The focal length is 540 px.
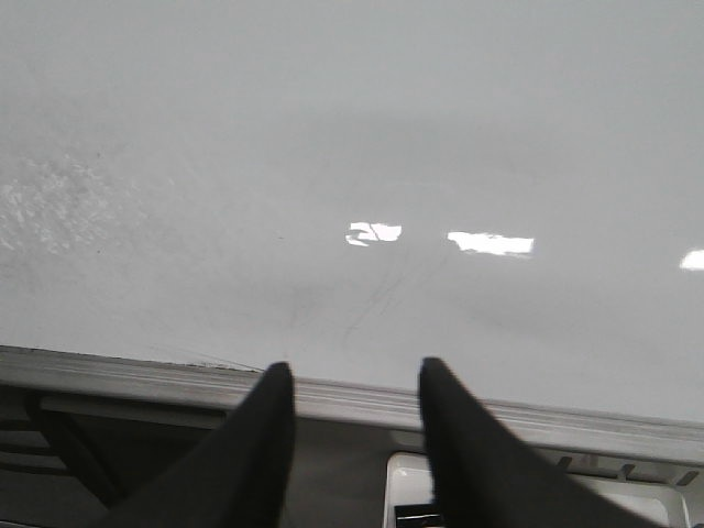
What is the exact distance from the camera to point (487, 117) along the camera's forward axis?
0.24 meters

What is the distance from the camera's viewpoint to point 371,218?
254mm

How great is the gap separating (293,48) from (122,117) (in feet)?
0.30

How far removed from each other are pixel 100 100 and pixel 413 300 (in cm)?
18.0

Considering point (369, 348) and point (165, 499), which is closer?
point (165, 499)

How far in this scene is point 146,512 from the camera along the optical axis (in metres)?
0.07

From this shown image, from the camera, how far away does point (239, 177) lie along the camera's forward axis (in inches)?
10.24

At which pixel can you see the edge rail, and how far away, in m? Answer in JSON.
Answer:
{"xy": [133, 375], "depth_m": 0.276}

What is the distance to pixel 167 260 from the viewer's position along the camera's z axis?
270 millimetres

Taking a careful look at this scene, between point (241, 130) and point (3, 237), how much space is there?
13.9 cm

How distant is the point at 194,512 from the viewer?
73mm

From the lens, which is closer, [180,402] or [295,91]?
[295,91]

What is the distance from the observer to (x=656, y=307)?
0.24 metres

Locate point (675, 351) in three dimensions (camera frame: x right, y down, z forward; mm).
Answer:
(143, 44, 243)

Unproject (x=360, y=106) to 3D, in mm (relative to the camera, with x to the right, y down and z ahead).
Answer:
(2, -67, 248)

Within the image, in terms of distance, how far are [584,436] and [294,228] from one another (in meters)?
0.17

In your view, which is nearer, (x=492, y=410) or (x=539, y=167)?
(x=492, y=410)

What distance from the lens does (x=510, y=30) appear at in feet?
0.77
